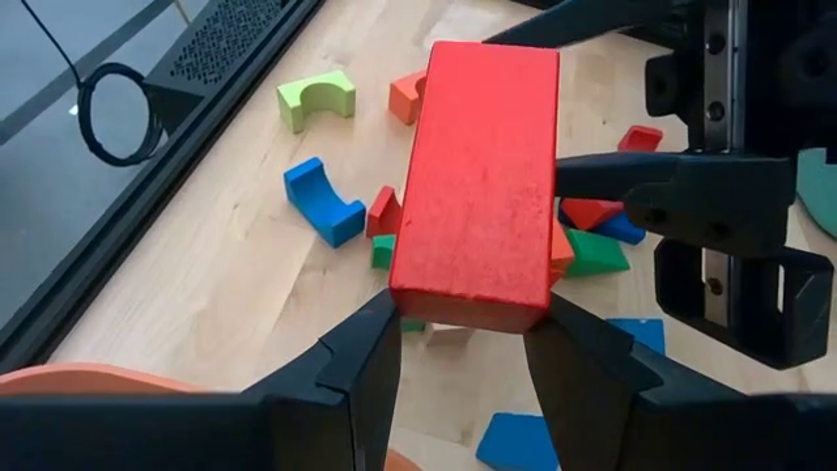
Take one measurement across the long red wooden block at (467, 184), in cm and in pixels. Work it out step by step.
Real span: about 3.0 cm
Edge pixels: (407, 178), (554, 193)
Apparent span = sqrt((554 - 407)^2 + (193 - 178)^2) = 148 px
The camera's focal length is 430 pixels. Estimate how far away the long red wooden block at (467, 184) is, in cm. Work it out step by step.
Distance = focal length * real span / apparent span = 430 * 3.0 / 148 = 8.7 cm
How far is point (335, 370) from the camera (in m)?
0.065
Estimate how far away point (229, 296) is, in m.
0.282
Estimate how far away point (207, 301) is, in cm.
27.8
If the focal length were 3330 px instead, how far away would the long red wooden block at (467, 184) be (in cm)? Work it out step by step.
Distance = focal length * real span / apparent span = 3330 * 3.0 / 148 = 67.5 cm
